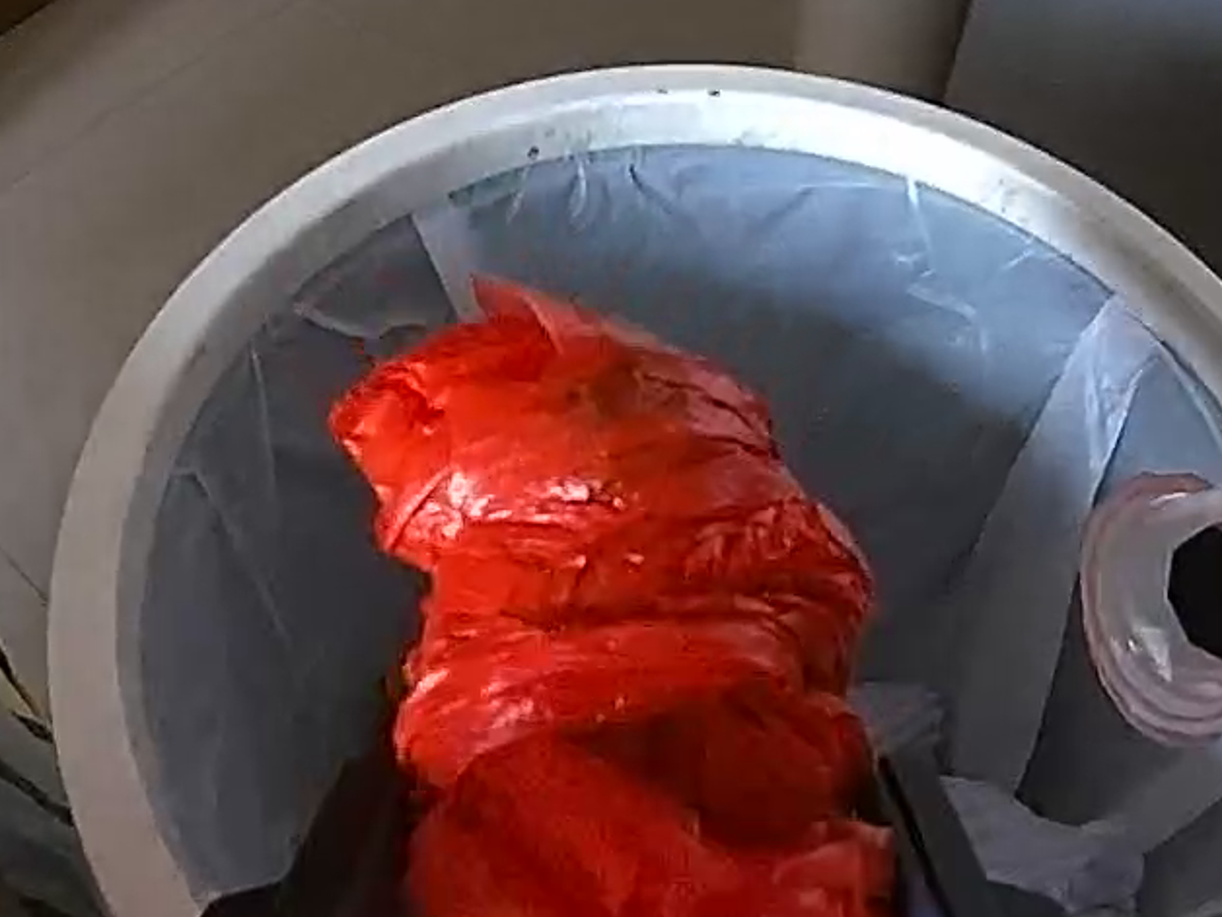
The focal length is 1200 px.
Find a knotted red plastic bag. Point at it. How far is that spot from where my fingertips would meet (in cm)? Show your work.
Where the fingertips would meet: pixel (624, 790), depth ≈ 13.1 cm
Knotted red plastic bag: pixel (648, 892), depth ≈ 9.2 cm
Forward = object depth - fingertip depth = 9.2 - 13.1 = -3.9 cm
Right of the fingertips ≈ 0.2 cm
Down from the fingertips ≈ -0.2 cm
Distance = sqrt(forward^2 + right^2 + down^2) = sqrt((-3.9)^2 + 0.2^2 + (-0.2)^2) = 3.9 cm
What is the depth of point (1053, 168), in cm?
25.1
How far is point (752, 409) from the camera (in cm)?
12.8
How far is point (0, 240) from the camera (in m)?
0.880
